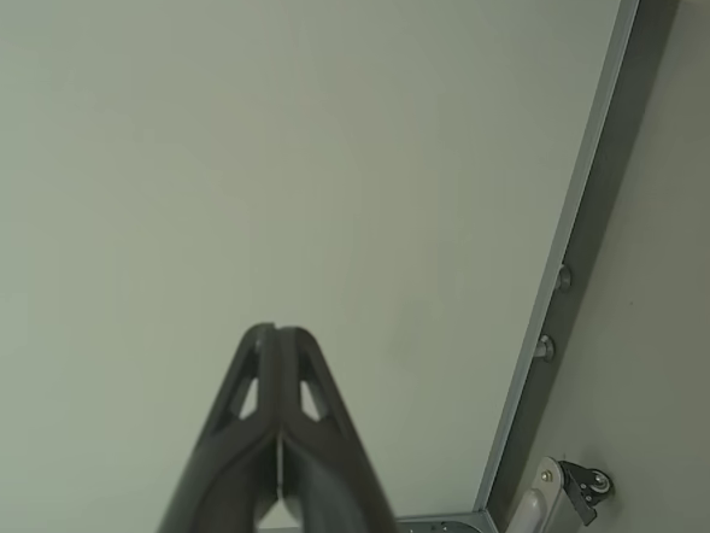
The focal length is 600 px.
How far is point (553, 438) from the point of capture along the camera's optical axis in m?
0.902

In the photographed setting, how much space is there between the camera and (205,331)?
711 mm

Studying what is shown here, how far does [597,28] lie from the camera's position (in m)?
0.650

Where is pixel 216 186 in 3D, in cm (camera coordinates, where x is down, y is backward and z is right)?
(-8.8, -63.4, -15.1)

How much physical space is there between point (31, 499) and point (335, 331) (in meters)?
0.498

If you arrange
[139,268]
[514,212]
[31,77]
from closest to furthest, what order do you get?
[31,77] < [139,268] < [514,212]

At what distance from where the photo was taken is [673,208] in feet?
2.257

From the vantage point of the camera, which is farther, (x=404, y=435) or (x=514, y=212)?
(x=404, y=435)

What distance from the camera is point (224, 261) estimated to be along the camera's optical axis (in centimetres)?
67.6

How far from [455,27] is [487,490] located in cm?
69.0

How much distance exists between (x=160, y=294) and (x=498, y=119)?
16.72 inches

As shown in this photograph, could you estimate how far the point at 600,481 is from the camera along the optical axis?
0.765 meters

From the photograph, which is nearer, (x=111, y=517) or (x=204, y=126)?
(x=204, y=126)

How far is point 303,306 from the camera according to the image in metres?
0.727

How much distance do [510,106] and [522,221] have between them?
0.459 ft

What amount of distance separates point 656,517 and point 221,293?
557 millimetres

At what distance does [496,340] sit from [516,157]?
25.0 centimetres

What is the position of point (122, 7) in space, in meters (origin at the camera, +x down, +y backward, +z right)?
(-0.245, -0.536, -0.218)

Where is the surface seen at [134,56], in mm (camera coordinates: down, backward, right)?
(-206, -557, -214)

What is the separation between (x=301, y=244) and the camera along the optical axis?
0.688 metres

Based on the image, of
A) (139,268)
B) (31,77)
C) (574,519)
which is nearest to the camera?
(31,77)

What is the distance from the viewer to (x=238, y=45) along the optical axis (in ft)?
1.894
